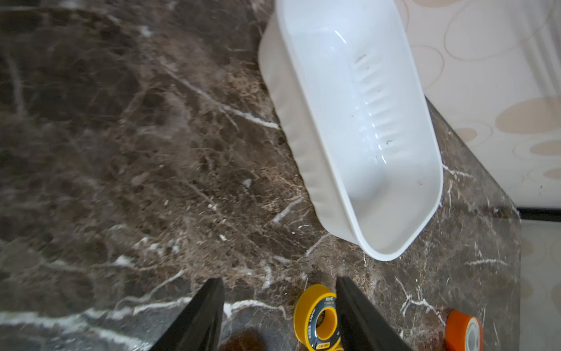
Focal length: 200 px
Comparing how far the spot at column 474, row 174 and the spot at column 291, row 272 are from the camera, the farther is the spot at column 474, row 174.
As far as I can tell, the spot at column 303, row 65 is 229 mm from the camera.
In this photo, of the spot at column 486, row 301 and the spot at column 114, row 22, the more distant one is the spot at column 486, row 301.
In camera coordinates, the spot at column 251, row 43 has a depth of 199 mm.
From the lens, the spot at column 346, row 229 is about 172 mm away.
The distance separating the spot at column 474, row 174 and the spot at column 486, row 301 is roughly 257 mm.
